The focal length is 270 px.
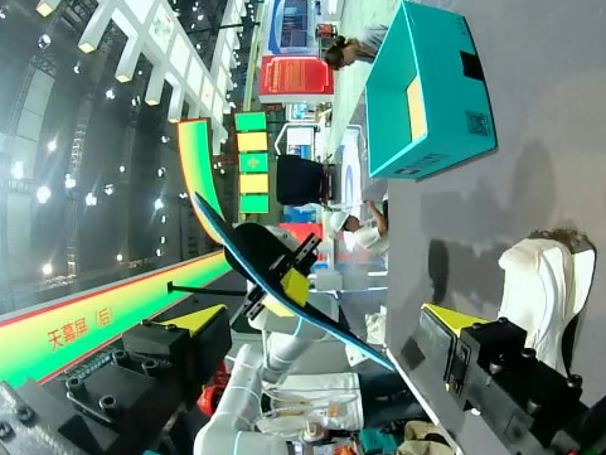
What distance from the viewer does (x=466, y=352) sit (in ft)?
0.22

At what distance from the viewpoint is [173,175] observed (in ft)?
23.73

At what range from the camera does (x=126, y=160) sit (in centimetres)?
543.8

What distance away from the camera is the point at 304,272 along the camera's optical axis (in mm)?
323

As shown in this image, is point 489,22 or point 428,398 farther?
point 428,398

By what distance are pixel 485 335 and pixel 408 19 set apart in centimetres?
50.2

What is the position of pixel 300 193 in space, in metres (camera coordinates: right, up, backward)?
(-0.068, 0.860, -6.720)

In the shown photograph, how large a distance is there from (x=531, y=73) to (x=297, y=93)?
25.242 ft

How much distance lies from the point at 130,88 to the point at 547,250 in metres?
7.37

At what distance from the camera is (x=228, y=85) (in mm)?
7666

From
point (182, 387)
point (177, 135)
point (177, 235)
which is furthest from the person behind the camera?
point (177, 235)

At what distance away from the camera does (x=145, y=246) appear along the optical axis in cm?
646.4

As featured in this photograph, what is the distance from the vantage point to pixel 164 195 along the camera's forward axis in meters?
7.01

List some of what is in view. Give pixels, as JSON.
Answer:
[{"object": "insole", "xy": [281, 285]}]

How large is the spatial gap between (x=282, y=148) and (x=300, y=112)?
119.6cm

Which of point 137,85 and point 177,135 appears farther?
point 177,135

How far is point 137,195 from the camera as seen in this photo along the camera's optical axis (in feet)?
19.73

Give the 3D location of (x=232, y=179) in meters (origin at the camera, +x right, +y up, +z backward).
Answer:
(-2.208, 1.468, -8.033)
